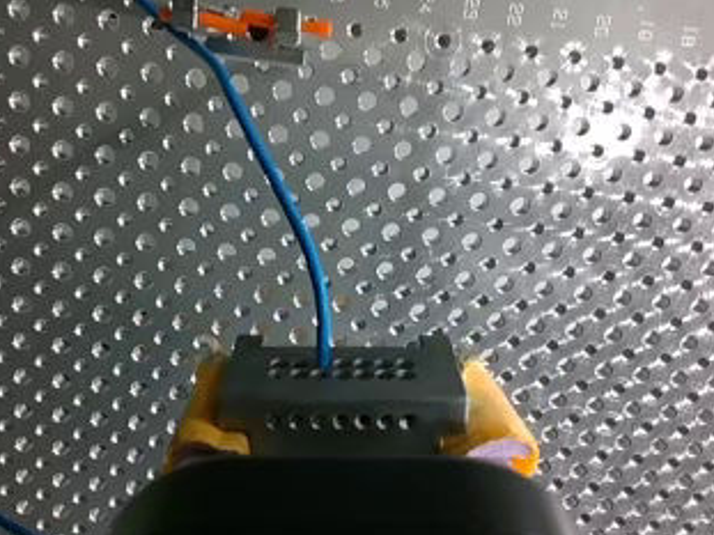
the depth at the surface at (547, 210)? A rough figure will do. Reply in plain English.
The camera depth at the surface at (547, 210) is 342 millimetres.
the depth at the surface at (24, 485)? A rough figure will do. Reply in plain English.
The camera depth at the surface at (24, 485) is 371 millimetres.
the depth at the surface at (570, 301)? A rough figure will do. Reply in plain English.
The camera depth at the surface at (570, 301) is 355 millimetres.
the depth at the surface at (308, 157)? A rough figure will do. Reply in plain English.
The camera depth at the surface at (308, 157) is 330 millimetres.
